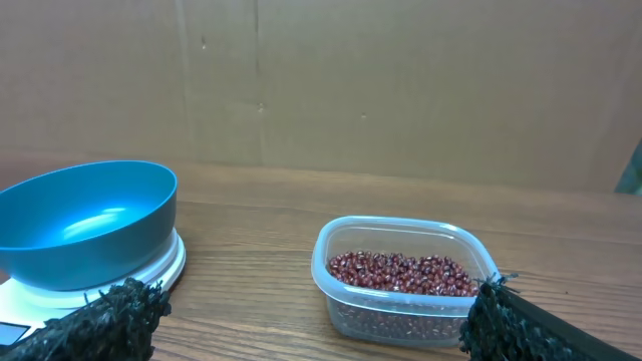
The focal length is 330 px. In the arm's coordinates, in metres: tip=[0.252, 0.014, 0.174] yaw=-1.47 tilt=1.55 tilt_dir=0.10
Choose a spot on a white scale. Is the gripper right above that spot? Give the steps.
White scale: at (161, 263)
Spot straight below the gripper: below the image
Error right in the image: about -0.152 m
Error up in the image: about 0.180 m
Image right, in the arm's axes = (cos(yaw), sin(yaw)) = (cos(-1.47), sin(-1.47)) = (0.101, -0.995)
Image up, in the arm's axes = (-sin(yaw), cos(yaw)) = (0.995, 0.101)
Move = error right * image right + error up * image up = -0.152 * (0.101, -0.995) + 0.180 * (0.995, 0.101) = (0.164, 0.169) m
Goal = tip + move = (0.252, 0.014) + (0.164, 0.169) = (0.416, 0.183) m
Distance to move = sqrt(0.164^2 + 0.169^2) = 0.235 m
Lined up (within 0.02 m)? 0.235 >= 0.02, so no
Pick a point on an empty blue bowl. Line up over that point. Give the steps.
Empty blue bowl: at (90, 226)
Spot straight below the gripper: below the image
Error right in the image: about -0.258 m
Error up in the image: about 0.236 m
Image right, in the arm's axes = (cos(yaw), sin(yaw)) = (cos(-1.47), sin(-1.47)) = (0.101, -0.995)
Image up, in the arm's axes = (-sin(yaw), cos(yaw)) = (0.995, 0.101)
Move = error right * image right + error up * image up = -0.258 * (0.101, -0.995) + 0.236 * (0.995, 0.101) = (0.209, 0.281) m
Goal = tip + move = (0.252, 0.014) + (0.209, 0.281) = (0.461, 0.295) m
Distance to move = sqrt(0.209^2 + 0.281^2) = 0.350 m
Lined up already (within 0.02 m)? 0.350 >= 0.02, so no
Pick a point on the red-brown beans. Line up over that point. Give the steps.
Red-brown beans: at (401, 271)
Spot straight below the gripper: below the image
Error right in the image: about 0.085 m
Error up in the image: about 0.176 m
Image right, in the arm's axes = (cos(yaw), sin(yaw)) = (cos(-1.47), sin(-1.47)) = (0.101, -0.995)
Image up, in the arm's axes = (-sin(yaw), cos(yaw)) = (0.995, 0.101)
Move = error right * image right + error up * image up = 0.085 * (0.101, -0.995) + 0.176 * (0.995, 0.101) = (0.184, -0.067) m
Goal = tip + move = (0.252, 0.014) + (0.184, -0.067) = (0.436, -0.053) m
Distance to move = sqrt(0.184^2 + (-0.067)^2) = 0.196 m
Lined up already (within 0.02 m)? 0.196 >= 0.02, so no
